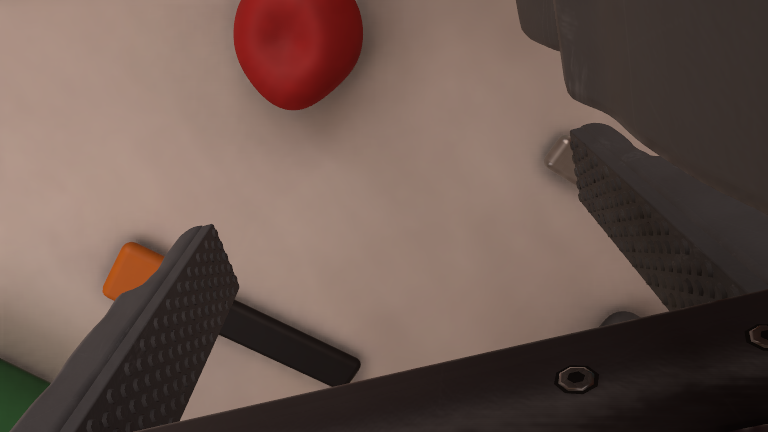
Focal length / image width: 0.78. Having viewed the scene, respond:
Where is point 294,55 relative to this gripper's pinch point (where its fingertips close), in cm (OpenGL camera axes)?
(-3.7, 5.9, -3.9)

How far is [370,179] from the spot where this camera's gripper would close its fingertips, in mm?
105

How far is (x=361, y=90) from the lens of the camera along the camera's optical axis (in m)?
0.272

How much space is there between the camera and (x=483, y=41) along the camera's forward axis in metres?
0.265

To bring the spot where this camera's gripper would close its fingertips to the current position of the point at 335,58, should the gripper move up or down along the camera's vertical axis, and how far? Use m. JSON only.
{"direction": "up", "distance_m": 0.059}

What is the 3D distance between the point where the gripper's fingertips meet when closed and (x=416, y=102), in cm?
10.3

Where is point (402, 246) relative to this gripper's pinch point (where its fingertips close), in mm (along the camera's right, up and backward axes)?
(6, -17, -118)

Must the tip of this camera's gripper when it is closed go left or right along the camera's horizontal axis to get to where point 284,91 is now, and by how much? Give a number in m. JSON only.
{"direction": "left", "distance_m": 0.041}

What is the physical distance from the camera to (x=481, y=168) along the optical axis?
288 millimetres

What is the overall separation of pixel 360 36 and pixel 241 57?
48 mm

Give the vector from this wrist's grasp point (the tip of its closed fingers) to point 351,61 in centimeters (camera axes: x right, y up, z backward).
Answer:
(-1.6, 6.0, -5.3)

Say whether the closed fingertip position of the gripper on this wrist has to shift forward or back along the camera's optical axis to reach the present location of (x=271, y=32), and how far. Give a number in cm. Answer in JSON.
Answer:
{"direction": "forward", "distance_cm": 3.7}

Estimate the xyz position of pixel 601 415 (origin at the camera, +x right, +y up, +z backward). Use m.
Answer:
(0.022, -0.020, -0.061)

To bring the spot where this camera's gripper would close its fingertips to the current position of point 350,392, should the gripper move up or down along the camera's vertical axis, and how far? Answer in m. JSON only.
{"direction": "down", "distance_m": 0.023}

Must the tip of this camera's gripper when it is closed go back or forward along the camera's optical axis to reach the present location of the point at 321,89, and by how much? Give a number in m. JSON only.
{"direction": "forward", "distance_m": 0.047}

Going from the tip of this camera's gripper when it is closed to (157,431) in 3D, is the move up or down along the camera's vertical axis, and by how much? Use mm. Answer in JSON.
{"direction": "down", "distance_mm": 29}

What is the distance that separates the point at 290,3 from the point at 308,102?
0.038 m

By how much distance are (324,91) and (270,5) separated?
38mm

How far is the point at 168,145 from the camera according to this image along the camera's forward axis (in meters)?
0.280

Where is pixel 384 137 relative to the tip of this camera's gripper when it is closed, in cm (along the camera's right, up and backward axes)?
(-0.3, 3.6, -9.5)
